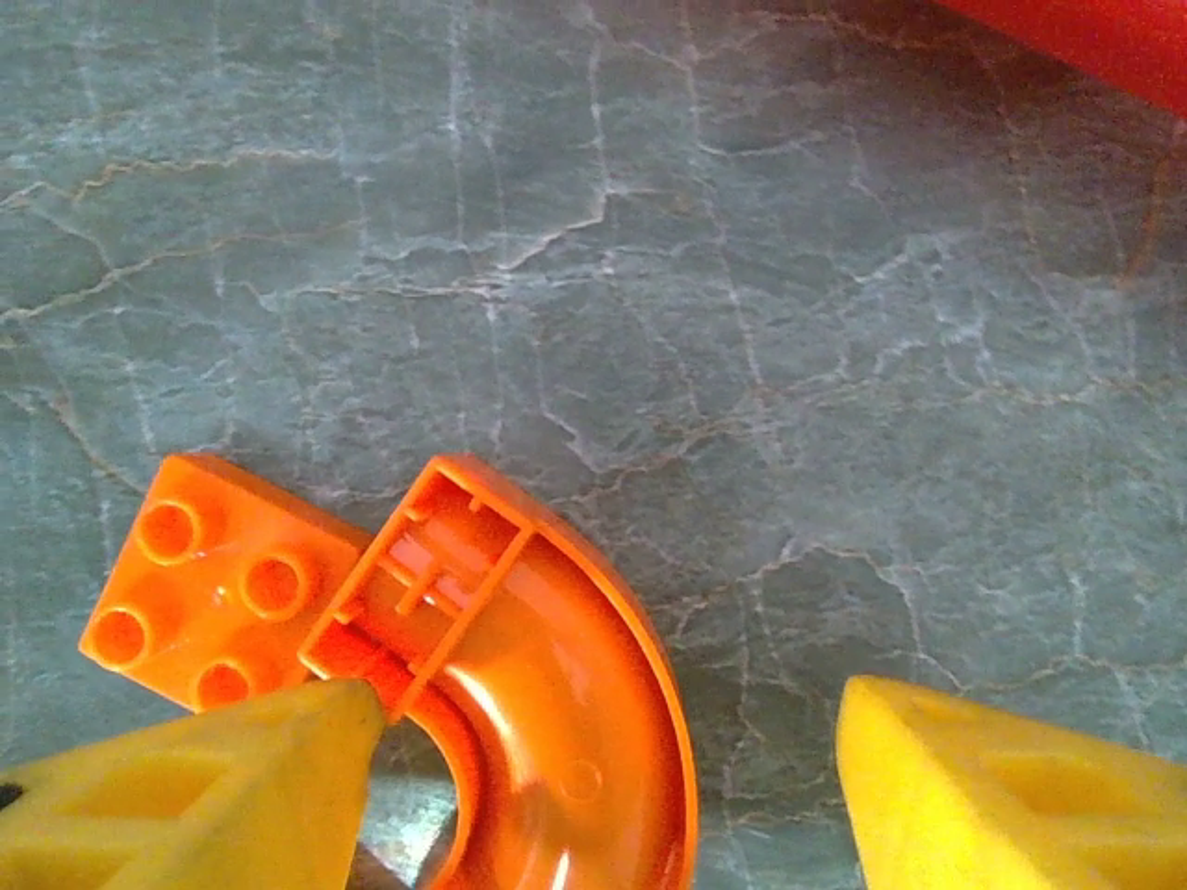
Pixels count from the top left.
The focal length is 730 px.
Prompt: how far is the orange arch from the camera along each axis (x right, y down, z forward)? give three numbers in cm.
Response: (-0.8, 3.3, 9.6)

